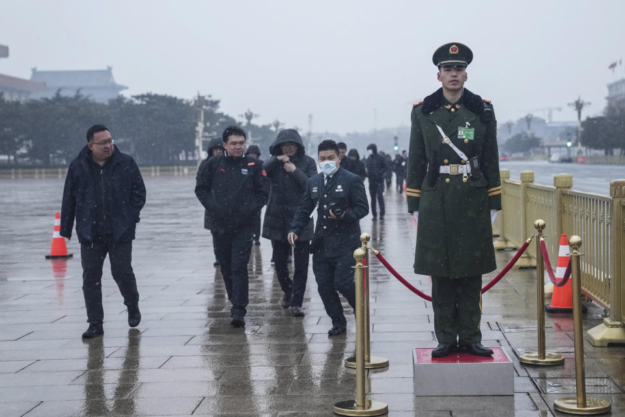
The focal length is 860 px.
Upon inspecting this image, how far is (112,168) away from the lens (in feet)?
24.4

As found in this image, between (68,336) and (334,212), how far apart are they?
2.52 m

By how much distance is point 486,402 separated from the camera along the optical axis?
4961 mm

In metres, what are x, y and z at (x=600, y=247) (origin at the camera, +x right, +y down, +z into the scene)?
(2.41, 0.33, 7.21)

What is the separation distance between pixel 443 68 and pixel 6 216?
21.2 meters

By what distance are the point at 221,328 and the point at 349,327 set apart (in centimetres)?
111

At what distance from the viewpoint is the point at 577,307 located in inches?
184

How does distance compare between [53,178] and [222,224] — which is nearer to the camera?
[222,224]

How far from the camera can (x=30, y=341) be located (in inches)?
278

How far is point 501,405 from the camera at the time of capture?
192 inches

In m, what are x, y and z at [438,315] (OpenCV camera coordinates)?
(0.79, 0.67, 5.39)

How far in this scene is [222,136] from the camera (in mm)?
8008

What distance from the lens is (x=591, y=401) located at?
480cm

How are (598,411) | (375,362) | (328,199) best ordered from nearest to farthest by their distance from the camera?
(598,411)
(375,362)
(328,199)

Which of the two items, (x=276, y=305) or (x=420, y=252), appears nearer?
(x=420, y=252)

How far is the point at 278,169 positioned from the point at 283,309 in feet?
4.46

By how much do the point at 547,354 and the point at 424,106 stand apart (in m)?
1.98

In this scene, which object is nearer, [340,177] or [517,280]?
[340,177]

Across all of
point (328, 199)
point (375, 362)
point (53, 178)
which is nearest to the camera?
point (375, 362)

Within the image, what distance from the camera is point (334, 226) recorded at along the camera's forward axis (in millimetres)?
6875

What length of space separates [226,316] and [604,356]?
3492 millimetres

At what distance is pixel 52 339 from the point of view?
23.4 feet

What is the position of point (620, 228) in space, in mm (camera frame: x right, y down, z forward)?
(2272, 147, 6355)
